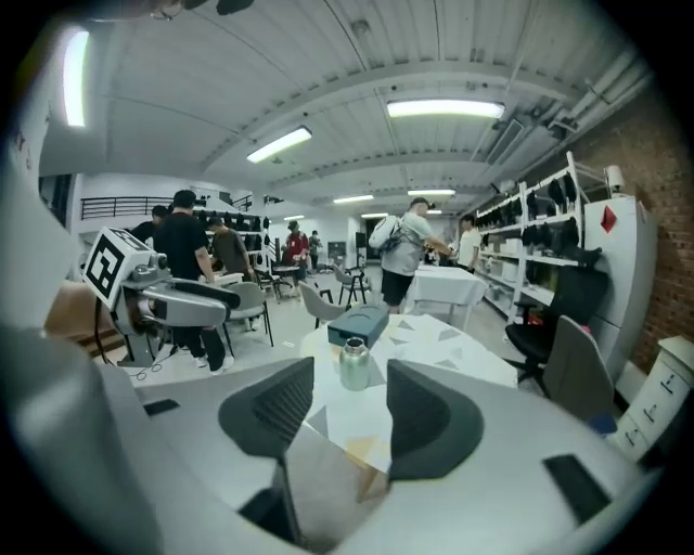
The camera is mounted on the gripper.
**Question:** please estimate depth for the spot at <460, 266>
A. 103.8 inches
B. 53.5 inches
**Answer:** A.

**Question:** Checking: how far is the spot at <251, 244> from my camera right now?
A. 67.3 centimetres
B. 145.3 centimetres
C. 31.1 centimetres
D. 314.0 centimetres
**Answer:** D.

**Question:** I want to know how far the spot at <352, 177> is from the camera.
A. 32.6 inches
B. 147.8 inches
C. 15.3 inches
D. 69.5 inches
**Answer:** B.

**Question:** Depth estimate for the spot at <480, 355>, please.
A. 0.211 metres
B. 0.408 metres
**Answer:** B.

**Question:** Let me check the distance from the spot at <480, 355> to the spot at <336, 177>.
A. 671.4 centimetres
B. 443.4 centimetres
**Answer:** B.

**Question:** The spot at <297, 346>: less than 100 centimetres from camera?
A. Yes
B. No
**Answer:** B.

